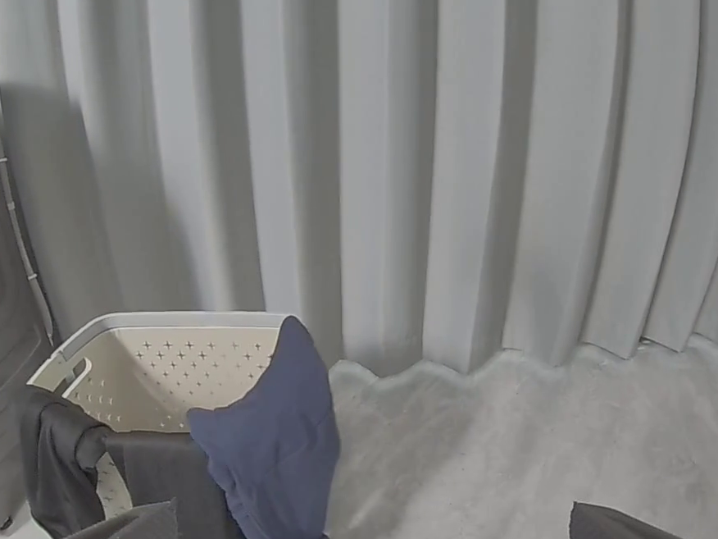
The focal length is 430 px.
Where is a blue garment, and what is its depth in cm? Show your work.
Position in the image: (271, 445)
Edge pixels: (219, 485), (336, 426)
Apparent size = √((336 - 219)² + (485 - 426)²) = 131 px
Actual size ≈ 14.5 cm
Distance from the camera = focal length × actual size / apparent size = 430 × 14.5 / 131 = 47.6 cm
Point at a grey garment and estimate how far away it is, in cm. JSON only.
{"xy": [161, 467], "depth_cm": 45.3}
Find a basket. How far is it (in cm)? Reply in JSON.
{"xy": [134, 371], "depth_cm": 70.8}
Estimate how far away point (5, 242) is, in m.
0.69
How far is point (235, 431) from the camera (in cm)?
42.8
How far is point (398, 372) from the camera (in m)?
1.08
